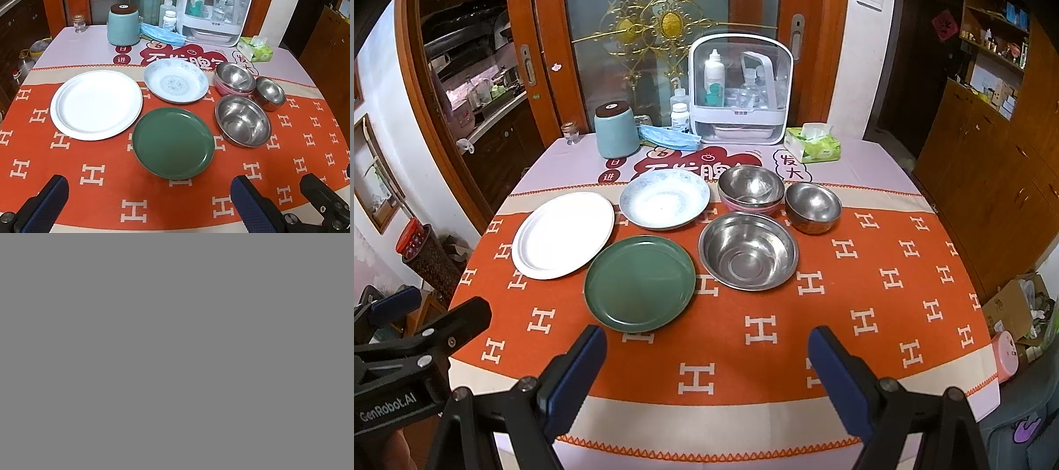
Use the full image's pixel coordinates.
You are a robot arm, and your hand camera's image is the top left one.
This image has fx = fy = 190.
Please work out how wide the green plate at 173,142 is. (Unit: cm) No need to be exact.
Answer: 18 cm
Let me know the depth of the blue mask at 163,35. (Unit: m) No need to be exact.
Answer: 0.64 m
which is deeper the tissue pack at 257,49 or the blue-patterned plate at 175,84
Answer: the tissue pack
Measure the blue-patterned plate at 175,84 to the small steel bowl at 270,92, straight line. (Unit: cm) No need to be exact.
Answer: 29 cm
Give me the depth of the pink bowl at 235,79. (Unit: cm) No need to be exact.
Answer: 50 cm
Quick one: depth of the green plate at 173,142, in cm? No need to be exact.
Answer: 41 cm
